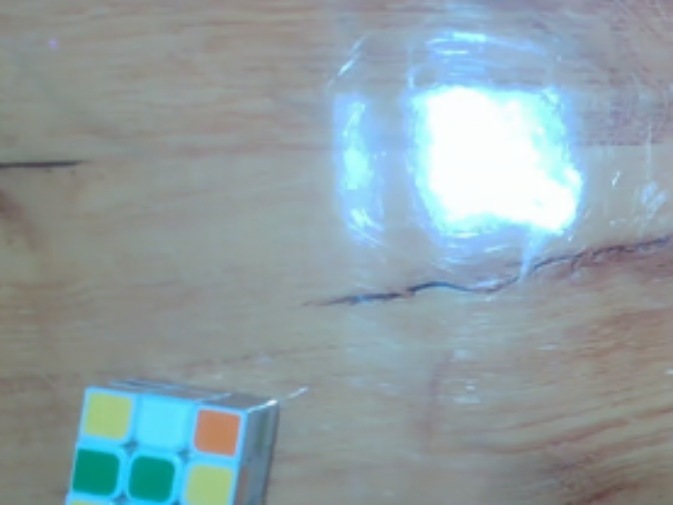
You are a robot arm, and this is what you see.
is point <550, 146> further away than 20 centimeters from cam -> Yes.
What depth does the camera see point <613, 343> at? -> Approx. 41.5 centimeters.
Range to point <105, 171>? -> Approx. 44.5 centimeters.
Is the separation between point <10, 474> and the camera under 100 centimeters? -> Yes.
Please tell me the depth of point <671, 59> as seen from the camera. -> Approx. 41.7 centimeters.
